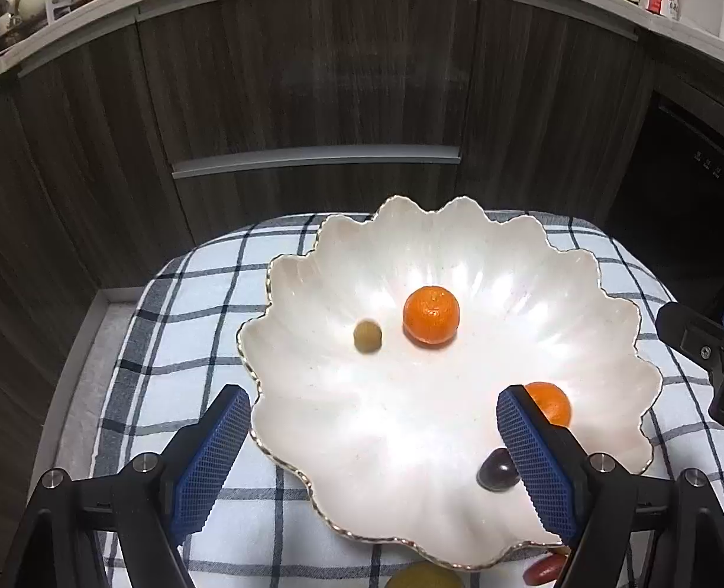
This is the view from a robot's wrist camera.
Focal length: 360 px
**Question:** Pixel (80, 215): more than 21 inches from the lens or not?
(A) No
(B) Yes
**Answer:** B

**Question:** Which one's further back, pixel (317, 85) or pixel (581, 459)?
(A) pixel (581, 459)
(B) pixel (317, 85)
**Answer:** B

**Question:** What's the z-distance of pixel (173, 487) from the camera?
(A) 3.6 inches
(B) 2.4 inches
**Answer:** B

